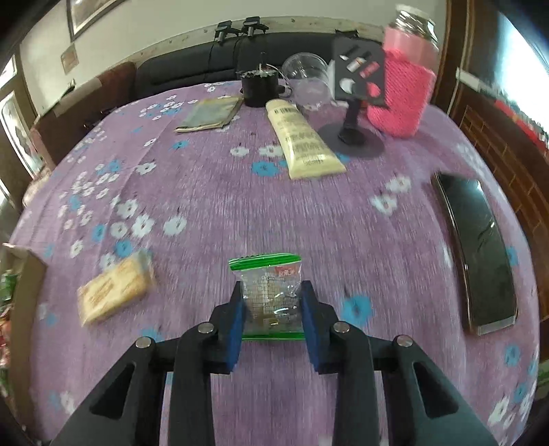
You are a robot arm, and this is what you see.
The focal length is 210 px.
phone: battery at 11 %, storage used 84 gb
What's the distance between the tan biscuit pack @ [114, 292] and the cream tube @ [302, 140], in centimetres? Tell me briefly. Straight line: 21 centimetres.
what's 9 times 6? it's 54
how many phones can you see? there's one phone, over on the right.
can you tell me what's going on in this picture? a black gripper is reaching toward a small clear packet with green edges, with a phone, some packs and a few other items spread around it.
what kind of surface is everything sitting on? it's a table with a purple cover patterned with white and blue flowers.
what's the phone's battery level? 11 %
